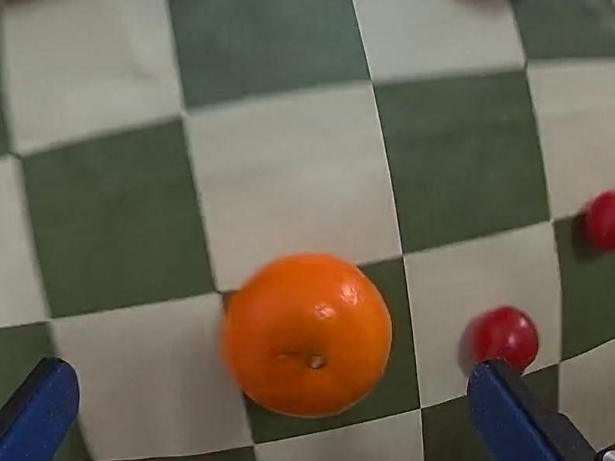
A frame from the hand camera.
> Does a 0.079 m opening suffice to grasp the orange near (x=305, y=334) across its width? Answer yes or no.
yes
